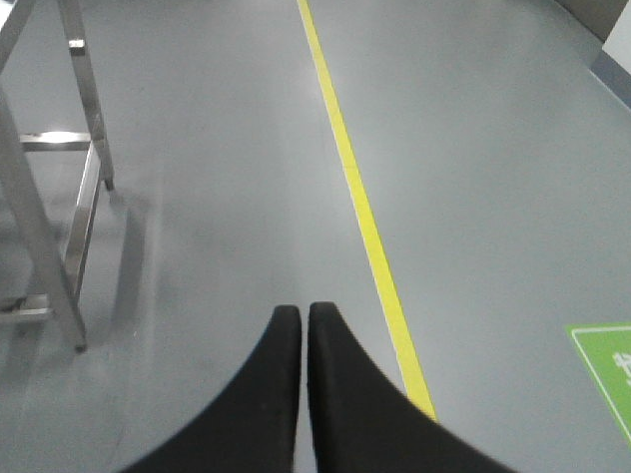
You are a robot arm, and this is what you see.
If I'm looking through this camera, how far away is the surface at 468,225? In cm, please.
~161.8 cm.

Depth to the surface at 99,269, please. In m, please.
~1.304 m.

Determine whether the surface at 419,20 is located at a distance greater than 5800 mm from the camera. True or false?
False.

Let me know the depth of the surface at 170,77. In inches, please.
~78.0 in.

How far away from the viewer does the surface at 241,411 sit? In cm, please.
~7.3 cm.

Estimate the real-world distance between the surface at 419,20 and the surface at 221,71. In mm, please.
~1275 mm.

